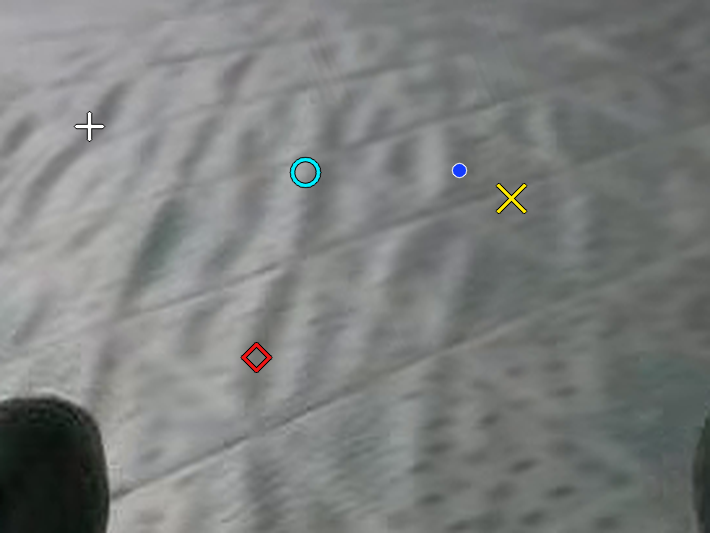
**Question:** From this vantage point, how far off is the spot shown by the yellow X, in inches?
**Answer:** 22.9in.

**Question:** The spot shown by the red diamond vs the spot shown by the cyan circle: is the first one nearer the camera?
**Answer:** Yes.

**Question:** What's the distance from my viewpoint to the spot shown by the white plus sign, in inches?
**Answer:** 25.9in.

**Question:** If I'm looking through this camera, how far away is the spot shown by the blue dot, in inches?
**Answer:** 24.1in.

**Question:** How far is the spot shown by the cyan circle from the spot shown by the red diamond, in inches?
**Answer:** 7.4in.

